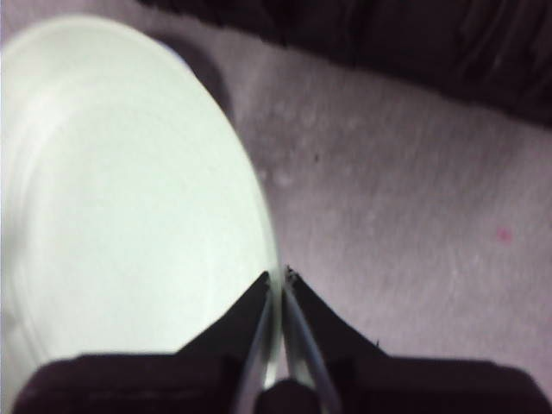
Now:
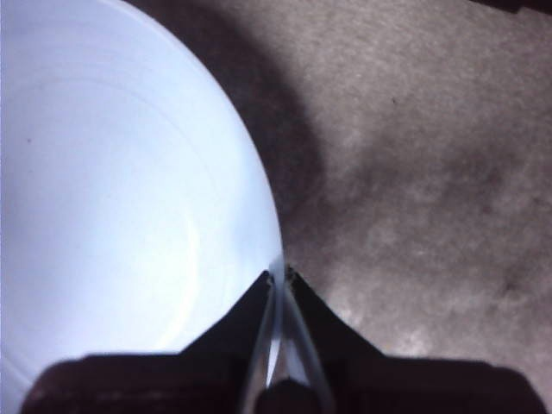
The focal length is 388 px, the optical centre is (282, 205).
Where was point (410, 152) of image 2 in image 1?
[259, 102]
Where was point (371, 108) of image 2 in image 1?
[246, 87]
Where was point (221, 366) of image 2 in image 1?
on the gripper
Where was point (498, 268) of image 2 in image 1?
[289, 141]
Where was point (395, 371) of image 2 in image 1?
on the gripper
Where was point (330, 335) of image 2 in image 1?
on the gripper
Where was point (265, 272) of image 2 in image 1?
on the gripper
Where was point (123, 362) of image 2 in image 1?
on the gripper
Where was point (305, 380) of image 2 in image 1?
on the gripper
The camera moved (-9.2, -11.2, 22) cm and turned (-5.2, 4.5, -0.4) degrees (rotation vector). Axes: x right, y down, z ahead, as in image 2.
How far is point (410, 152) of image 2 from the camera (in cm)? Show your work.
Match in image 1: (259, 102)
Lens distortion: small
With the camera's turn undone = (259, 102) rotated by (5.2, -4.5, 0.4) degrees = (228, 62)
Shift in x = 228 - 410 = -182 px
Pixels from centre = 228 - 282 = -54 px
Depth = (focal length · move right - pixels from centre · move ahead) / shift = (388 · (-9.2) - (-54) · 22) / (-182) = (-3569.6 - (-1188)) / (-182) = -2381.6 / (-182) = 13.1 cm
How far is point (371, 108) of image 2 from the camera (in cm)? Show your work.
Match in image 1: (246, 87)
Lens distortion: small
With the camera's turn undone = (246, 87) rotated by (5.2, -4.5, 0.4) degrees = (214, 45)
Shift in x = 214 - 371 = -157 px
Pixels from centre = 214 - 282 = -68 px
Depth = (focal length · move right - pixels from centre · move ahead) / shift = (388 · (-9.2) - (-68) · 22) / (-157) = (-3569.6 - (-1496)) / (-157) = -2073.6 / (-157) = 13.2 cm
